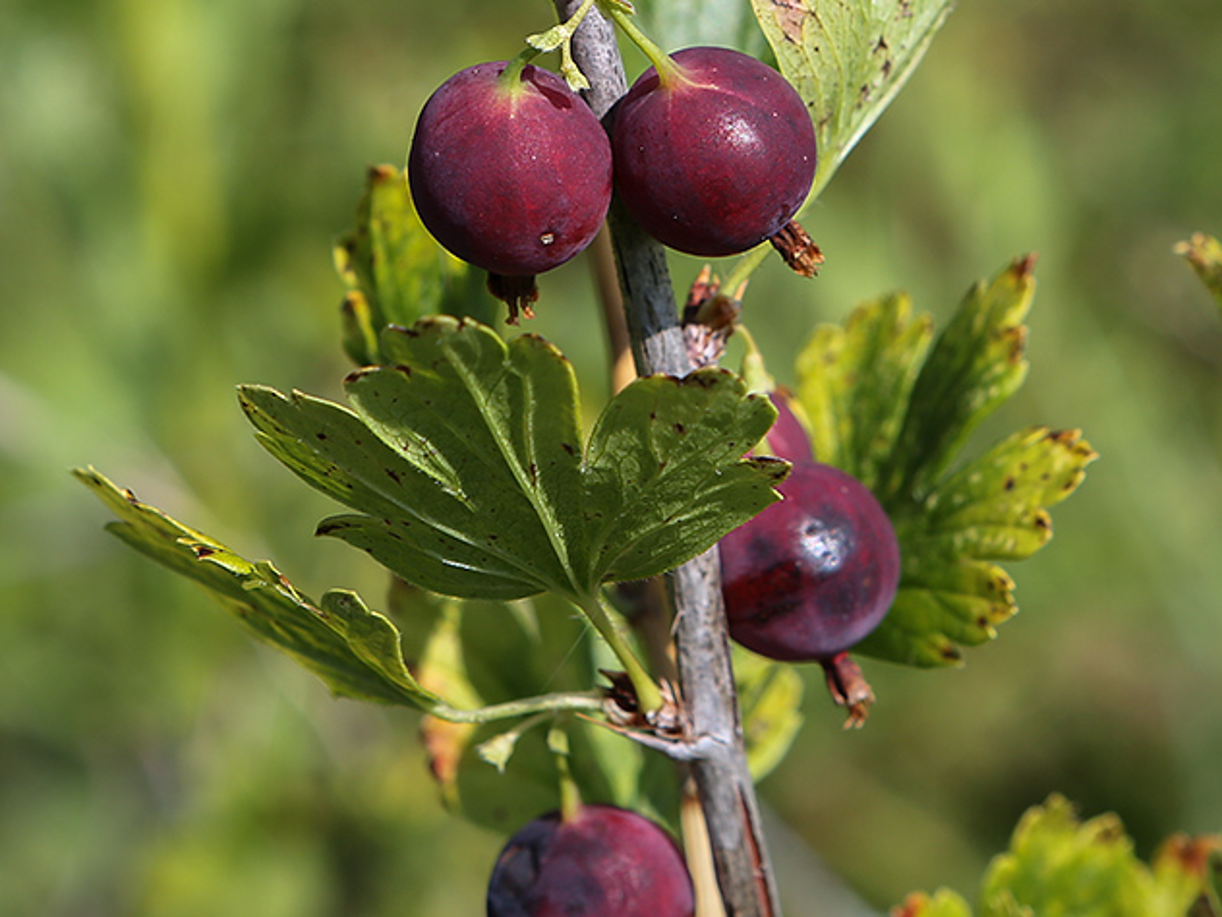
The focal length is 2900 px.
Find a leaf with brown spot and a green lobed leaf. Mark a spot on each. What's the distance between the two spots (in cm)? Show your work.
Leaf with brown spot: pixel (927, 467), depth ≈ 20.0 cm
Green lobed leaf: pixel (521, 465), depth ≈ 16.3 cm
Gap in the image plane ≈ 2.5 cm
Depth gap = 20.0 − 16.3 = 3.7 cm
Straight-line distance = √(gap in the image plane² + depth gap²) = √(2.5² + 3.7²) = 4.5 cm
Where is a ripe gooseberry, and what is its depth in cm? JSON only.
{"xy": [509, 173], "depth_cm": 16.0}
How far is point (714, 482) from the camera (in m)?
0.16
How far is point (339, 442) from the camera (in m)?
0.16
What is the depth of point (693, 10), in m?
0.21
